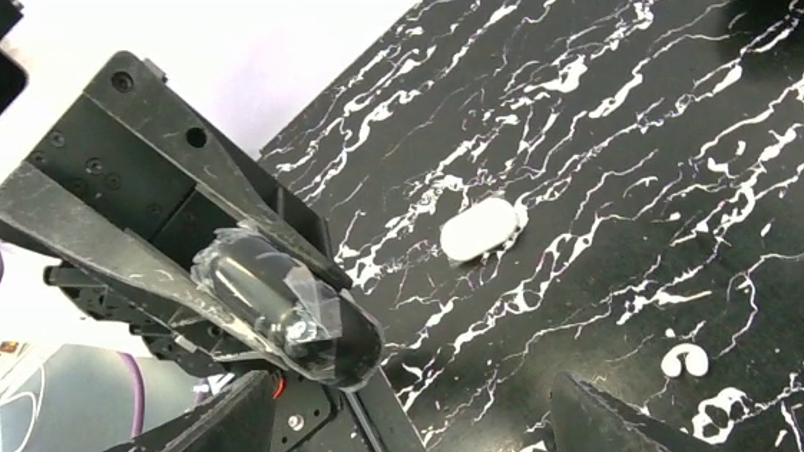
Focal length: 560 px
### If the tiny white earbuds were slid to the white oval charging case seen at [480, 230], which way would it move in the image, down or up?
up

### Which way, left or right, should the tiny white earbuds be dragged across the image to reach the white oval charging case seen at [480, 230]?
left

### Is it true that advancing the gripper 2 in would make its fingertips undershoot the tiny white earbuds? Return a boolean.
true

